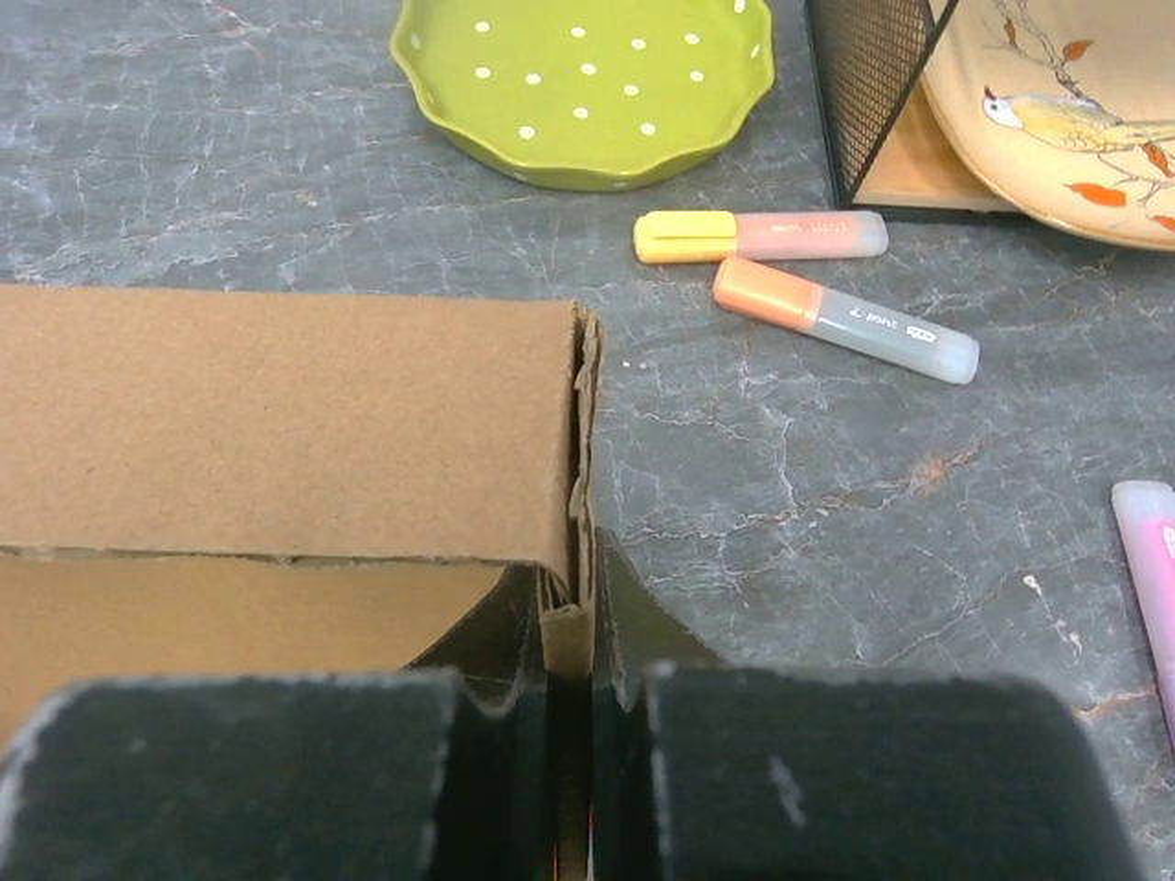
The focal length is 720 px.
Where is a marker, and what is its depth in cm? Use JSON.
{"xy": [777, 298], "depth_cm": 31.1}
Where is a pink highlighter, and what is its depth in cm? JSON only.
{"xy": [1144, 503], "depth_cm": 28.5}
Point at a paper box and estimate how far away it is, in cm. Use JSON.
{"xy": [254, 481], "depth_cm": 10.5}
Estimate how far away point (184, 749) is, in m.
0.032
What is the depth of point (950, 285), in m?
0.338
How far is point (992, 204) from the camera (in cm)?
34.4
